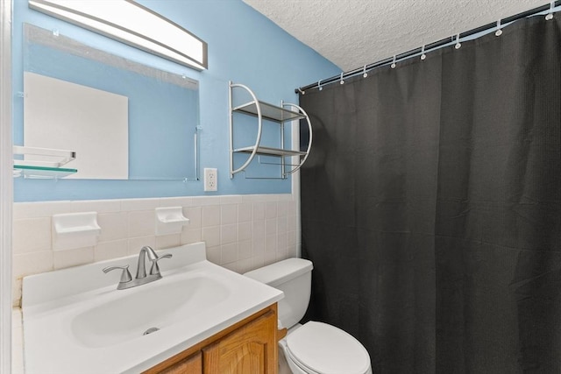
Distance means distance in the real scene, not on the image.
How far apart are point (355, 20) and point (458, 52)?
2.07 feet

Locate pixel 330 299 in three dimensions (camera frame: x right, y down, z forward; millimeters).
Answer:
(329, 732, 1554)

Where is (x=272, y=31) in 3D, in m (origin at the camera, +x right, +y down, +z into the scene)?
(-0.05, -0.98, 1.49)

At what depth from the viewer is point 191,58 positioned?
112 centimetres

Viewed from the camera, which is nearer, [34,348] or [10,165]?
[10,165]

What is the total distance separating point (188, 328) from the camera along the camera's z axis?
0.64 meters

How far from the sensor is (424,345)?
1.19m

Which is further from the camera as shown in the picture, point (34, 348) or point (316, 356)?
point (316, 356)

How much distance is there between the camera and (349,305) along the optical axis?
1.47 metres

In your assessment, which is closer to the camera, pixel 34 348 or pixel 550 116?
pixel 34 348

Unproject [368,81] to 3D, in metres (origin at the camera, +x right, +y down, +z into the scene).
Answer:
(0.51, -0.61, 1.37)

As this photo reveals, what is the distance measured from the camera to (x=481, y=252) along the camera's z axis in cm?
104

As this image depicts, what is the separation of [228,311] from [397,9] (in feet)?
5.58

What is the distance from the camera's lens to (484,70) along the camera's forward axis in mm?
1019

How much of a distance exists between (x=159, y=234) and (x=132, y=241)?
10 centimetres

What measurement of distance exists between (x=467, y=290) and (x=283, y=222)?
0.99 metres

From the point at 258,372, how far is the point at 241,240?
0.64 metres

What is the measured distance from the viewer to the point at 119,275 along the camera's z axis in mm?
904

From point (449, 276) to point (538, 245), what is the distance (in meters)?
0.35

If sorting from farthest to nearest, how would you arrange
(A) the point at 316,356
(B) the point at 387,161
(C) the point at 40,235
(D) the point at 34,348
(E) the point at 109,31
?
(B) the point at 387,161 → (A) the point at 316,356 → (E) the point at 109,31 → (C) the point at 40,235 → (D) the point at 34,348

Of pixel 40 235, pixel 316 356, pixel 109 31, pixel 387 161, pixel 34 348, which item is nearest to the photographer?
pixel 34 348

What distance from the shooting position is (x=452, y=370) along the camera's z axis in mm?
1111

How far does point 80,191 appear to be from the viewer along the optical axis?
0.85 m
